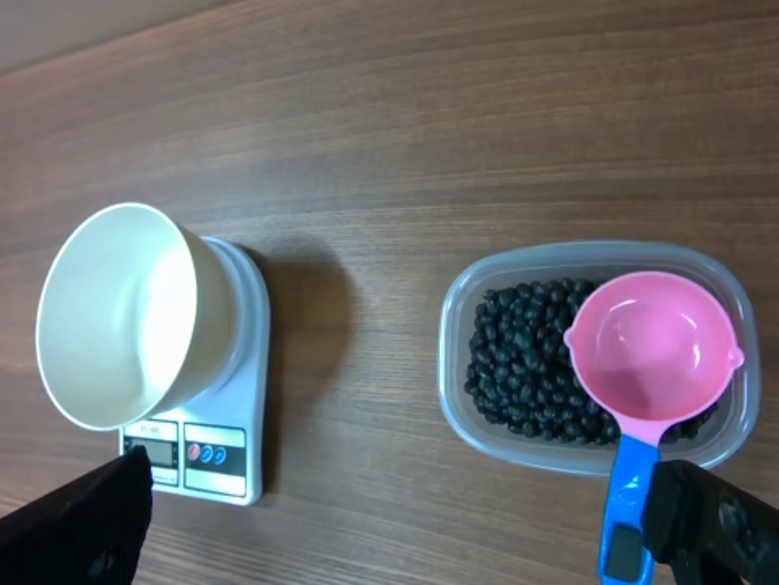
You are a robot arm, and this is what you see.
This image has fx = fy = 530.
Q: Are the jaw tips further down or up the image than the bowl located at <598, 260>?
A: Down.
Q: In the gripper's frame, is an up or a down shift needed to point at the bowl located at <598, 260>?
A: Down.
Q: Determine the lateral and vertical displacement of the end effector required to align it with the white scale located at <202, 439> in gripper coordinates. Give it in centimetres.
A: Left: 17.2 cm and down: 22.0 cm.
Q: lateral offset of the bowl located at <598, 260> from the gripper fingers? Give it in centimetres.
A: Right: 10.3 cm.
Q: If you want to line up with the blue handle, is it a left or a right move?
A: Right.
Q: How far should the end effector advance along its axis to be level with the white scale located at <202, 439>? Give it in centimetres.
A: Roughly 27.1 cm.
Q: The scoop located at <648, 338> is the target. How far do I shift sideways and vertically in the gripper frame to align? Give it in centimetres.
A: Right: 12.7 cm and down: 6.7 cm.
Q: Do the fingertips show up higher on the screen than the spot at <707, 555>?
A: Yep.
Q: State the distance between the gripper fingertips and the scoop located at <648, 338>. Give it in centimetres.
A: Roughly 22.4 cm.
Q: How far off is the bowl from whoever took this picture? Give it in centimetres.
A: Roughly 28.7 cm.
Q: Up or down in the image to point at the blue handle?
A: Down.
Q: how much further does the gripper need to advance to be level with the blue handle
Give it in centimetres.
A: Roughly 10.3 cm.
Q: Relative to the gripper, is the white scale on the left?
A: Yep.
